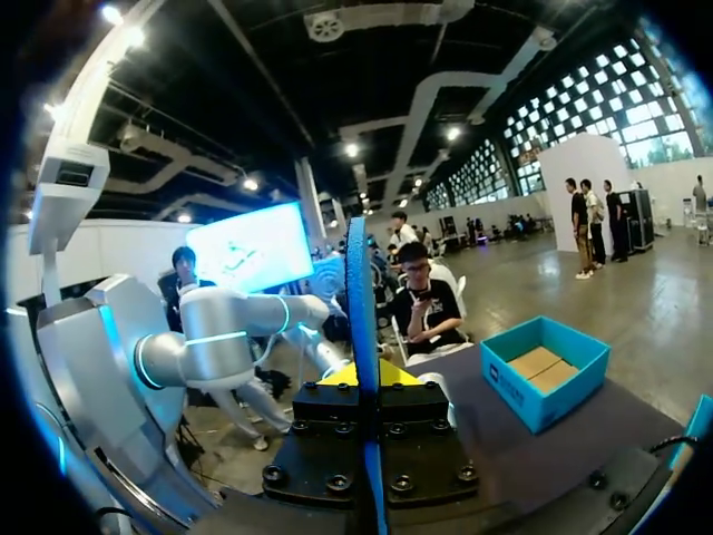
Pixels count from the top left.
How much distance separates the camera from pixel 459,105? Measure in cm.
About 449.7 cm from the camera.
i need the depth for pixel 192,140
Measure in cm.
293.3 cm.
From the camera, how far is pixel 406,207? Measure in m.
Roughly 6.799 m.
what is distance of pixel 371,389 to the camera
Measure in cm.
Somewhere near 8.9 cm.
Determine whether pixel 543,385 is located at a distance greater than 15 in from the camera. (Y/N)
Y.
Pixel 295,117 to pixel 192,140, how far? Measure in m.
Estimated: 2.215 m.
